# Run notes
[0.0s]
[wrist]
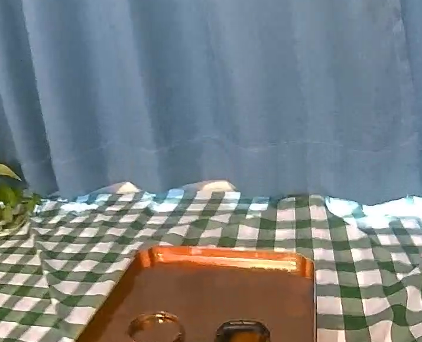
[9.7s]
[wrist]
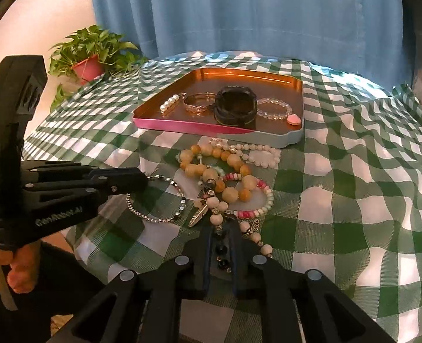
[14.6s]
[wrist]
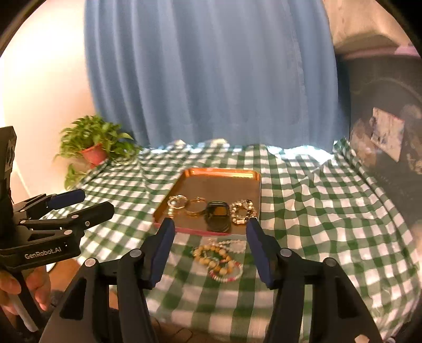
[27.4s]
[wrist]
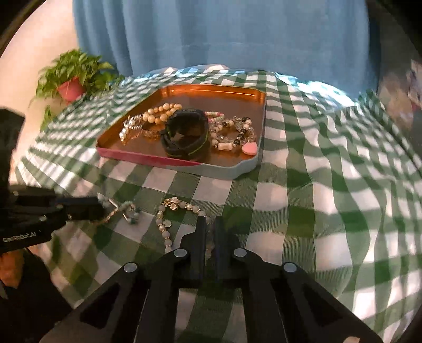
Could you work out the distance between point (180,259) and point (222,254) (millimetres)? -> Roughly 22 millimeters
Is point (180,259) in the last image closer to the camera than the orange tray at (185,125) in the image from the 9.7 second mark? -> Yes
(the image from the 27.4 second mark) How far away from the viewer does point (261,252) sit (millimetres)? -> Roughly 109 millimeters
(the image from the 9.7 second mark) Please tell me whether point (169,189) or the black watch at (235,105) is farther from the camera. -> The black watch at (235,105)
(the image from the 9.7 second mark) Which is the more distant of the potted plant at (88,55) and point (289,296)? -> The potted plant at (88,55)
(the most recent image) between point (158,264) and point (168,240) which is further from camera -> Point (168,240)
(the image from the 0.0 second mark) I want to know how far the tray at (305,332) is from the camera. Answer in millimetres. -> Roughly 354 millimeters
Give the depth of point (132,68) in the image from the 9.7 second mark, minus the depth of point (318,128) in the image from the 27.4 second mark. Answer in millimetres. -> 396 millimeters
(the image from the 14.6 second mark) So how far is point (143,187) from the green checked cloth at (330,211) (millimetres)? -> Roughly 569 millimeters
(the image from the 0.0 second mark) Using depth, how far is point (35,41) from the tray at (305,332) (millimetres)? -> Roughly 710 millimeters
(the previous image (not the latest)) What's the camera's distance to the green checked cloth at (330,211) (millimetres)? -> Roughly 313 millimeters
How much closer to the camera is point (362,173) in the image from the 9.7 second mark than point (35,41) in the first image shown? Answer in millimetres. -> 521 millimeters
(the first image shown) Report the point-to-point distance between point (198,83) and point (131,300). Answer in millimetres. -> Roughly 431 millimeters
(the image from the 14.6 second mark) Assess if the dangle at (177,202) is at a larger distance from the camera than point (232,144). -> No
